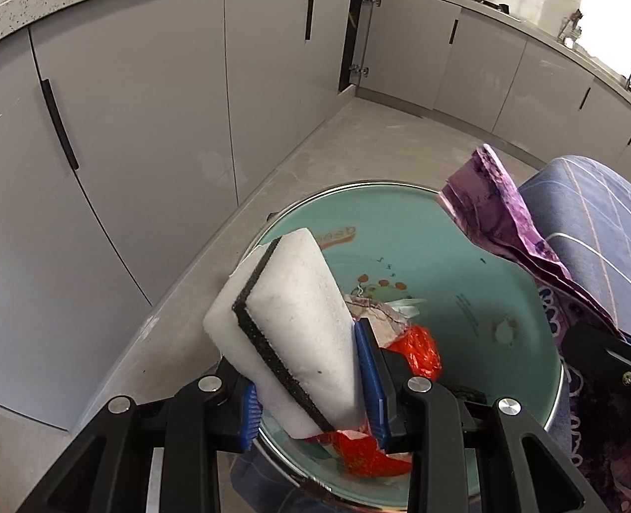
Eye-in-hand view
the spot at [296, 81] depth from viewpoint: 34.7 in.
the spot at [304, 97] depth from viewpoint: 39.7 in.
the spot at [293, 34]/the spot at [326, 422] closer to camera: The spot at [326, 422].
